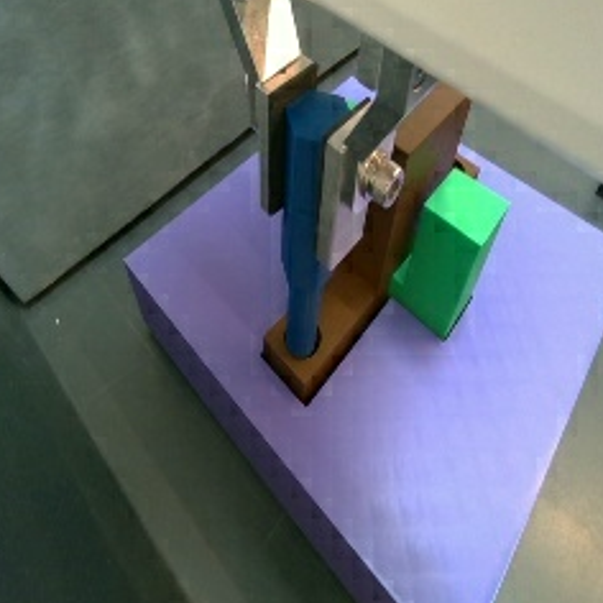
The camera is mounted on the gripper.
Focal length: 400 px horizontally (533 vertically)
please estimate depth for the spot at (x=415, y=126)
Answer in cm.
Maybe 17.8 cm.

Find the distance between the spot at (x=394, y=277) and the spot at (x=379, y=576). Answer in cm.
Around 11.6 cm, point to point.

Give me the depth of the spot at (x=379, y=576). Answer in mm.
Looks like 165 mm.

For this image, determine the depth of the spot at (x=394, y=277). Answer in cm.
Around 22.8 cm.

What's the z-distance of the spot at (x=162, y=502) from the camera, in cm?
Estimated at 22.6 cm.

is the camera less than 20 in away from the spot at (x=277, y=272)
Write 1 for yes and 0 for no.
1

